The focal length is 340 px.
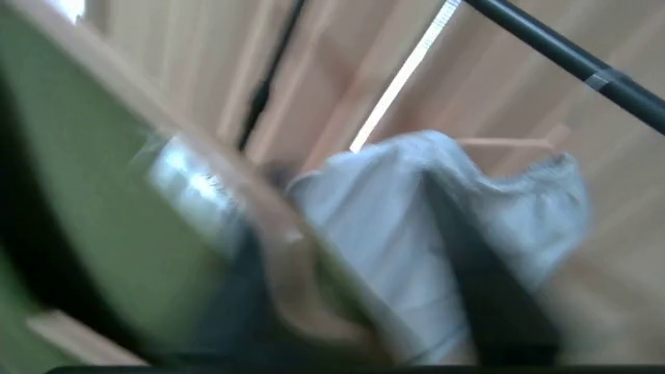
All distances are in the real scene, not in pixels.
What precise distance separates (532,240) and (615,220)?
8.82 inches

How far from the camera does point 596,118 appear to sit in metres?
0.48

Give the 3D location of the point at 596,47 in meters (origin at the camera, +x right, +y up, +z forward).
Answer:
(0.353, 0.187, 0.443)

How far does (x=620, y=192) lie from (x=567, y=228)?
17.6cm

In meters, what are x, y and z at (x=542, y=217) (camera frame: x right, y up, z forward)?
(0.249, -0.035, 0.395)

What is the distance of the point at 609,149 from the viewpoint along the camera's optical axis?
1.601ft

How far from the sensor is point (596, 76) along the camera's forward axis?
0.946 ft

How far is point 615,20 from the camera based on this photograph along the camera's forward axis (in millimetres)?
422

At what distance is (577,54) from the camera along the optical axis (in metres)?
0.29

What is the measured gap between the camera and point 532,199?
0.38m

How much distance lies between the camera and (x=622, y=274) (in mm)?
554

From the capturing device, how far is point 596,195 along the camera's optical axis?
1.718ft

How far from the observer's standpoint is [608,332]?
610mm

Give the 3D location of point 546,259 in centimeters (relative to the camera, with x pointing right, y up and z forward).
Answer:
(28.7, -9.6, 44.8)
